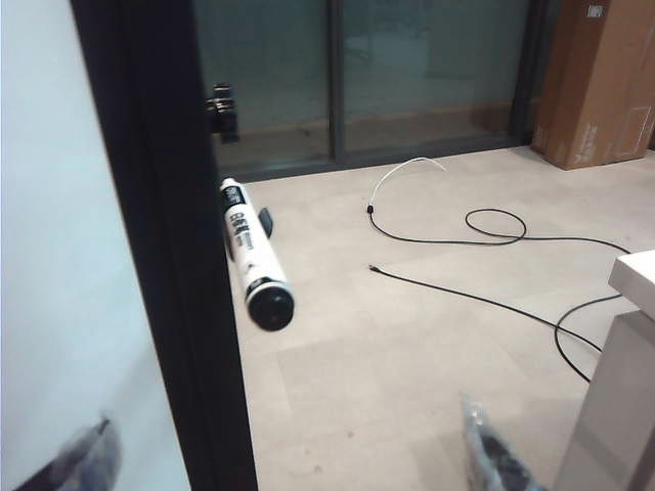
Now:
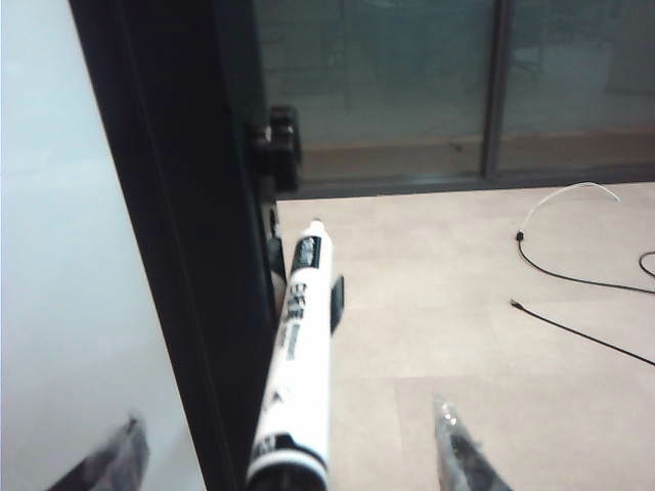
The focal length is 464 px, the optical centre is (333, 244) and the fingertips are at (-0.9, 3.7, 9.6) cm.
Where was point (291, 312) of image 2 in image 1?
[239, 228]
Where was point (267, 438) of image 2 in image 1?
[255, 281]
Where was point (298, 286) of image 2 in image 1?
[237, 215]
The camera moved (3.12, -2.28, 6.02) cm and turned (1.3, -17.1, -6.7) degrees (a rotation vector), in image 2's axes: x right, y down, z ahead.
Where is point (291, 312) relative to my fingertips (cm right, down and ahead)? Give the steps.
Same point in image 1: (239, 228)
Lens distortion: small
Without the rotation = (239, 228) rotated by (-1.3, 17.1, 6.7) degrees = (380, 236)
Shift in x = 380 - 291 = 89 px
Pixels from centre = 380 - 333 = 47 px
Depth = (focal length * move right - pixels from centre * move ahead) / shift = (464 * 3.12 - 47 * 6.02) / 89 = (1447.68 - 282.94) / 89 = 1164.74 / 89 = 13.1 cm
Right of the camera = (x - centre x) * depth / focal length = (291 - 333) * 13.1 / 464 = -1.2 cm
Down from the camera = (y - centre y) * depth / focal length = (312 - 244) * 13.1 / 464 = 1.9 cm
From the fingertips = (right, down, depth) - fingertips = (-1.2, 1.9, 13.1) - (-0.9, 3.7, 9.6) = (-0.3, -1.8, 3.5) cm
Is that point where the fingertips would close? no
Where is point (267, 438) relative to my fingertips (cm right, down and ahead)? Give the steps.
Same point in image 1: (255, 281)
Lens distortion: small
Without the rotation = (255, 281) rotated by (-1.3, 17.1, 6.7) degrees = (390, 290)
Shift in y = 290 - 438 = -148 px
Pixels from centre = 290 - 244 = 46 px
Depth = (focal length * move down - pixels from centre * move ahead) / shift = (464 * (-2.28) - 46 * 6.02) / (-148) = (-1057.92 - 276.92) / (-148) = -1334.84 / (-148) = 9.0 cm
Right of the camera = (x - centre x) * depth / focal length = (267 - 333) * 9.0 / 464 = -1.3 cm
Down from the camera = (y - centre y) * depth / focal length = (438 - 244) * 9.0 / 464 = 3.8 cm
From the fingertips = (right, down, depth) - fingertips = (-1.3, 3.8, 9.0) - (-0.9, 3.7, 9.6) = (-0.4, 0.1, -0.6) cm
Is that point where the fingertips would close? yes
